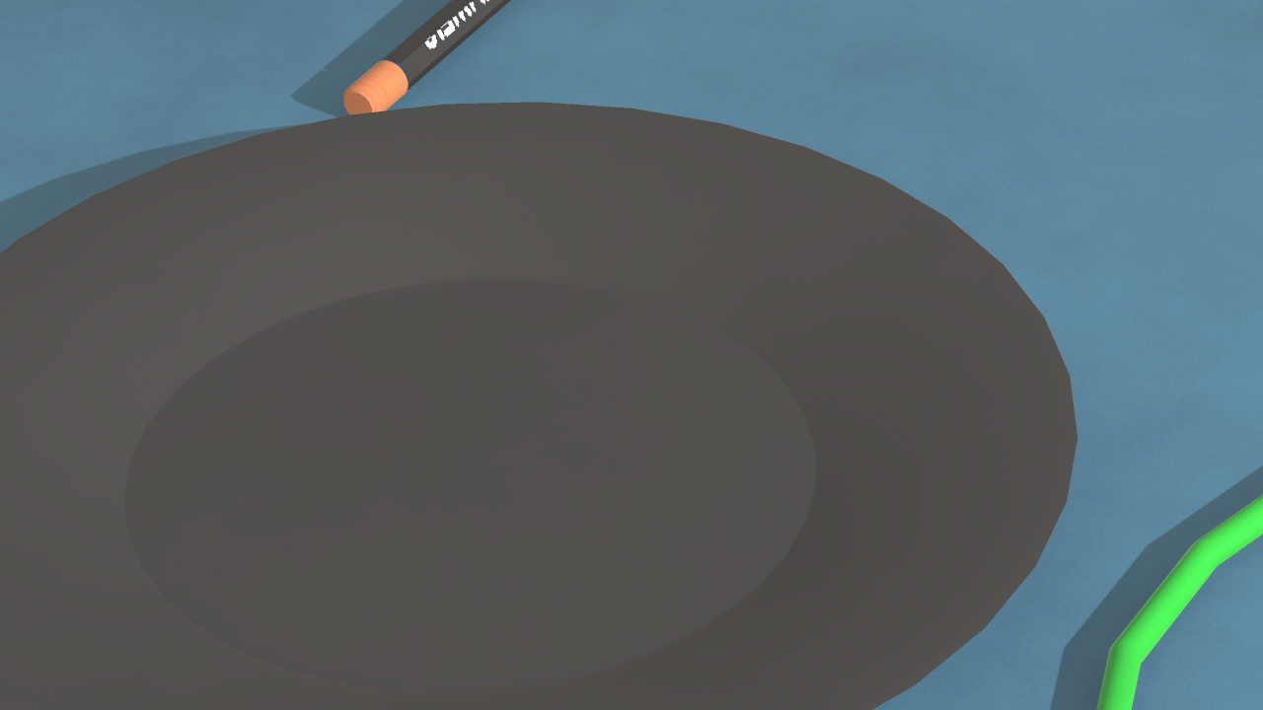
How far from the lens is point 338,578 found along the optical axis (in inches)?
30.82

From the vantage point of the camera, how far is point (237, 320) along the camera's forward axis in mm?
854

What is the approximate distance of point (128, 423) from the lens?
0.825 meters

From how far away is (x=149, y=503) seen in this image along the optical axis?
80.5cm

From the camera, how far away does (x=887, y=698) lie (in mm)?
728

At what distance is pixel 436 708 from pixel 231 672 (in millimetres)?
40

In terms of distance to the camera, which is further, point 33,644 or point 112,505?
point 112,505

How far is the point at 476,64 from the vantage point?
0.947m

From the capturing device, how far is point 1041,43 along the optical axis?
37.22 inches

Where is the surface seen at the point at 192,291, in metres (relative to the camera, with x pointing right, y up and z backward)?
(-0.092, 0.013, -0.857)

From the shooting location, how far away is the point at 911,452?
79.9 centimetres

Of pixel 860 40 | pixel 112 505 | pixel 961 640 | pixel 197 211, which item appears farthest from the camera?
pixel 860 40

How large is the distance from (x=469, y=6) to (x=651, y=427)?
169 mm

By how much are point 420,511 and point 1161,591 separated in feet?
0.477

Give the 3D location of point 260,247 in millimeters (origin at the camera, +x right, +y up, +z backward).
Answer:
(-79, 23, -868)

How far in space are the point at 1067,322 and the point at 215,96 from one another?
0.698 ft

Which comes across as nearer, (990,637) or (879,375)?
(990,637)
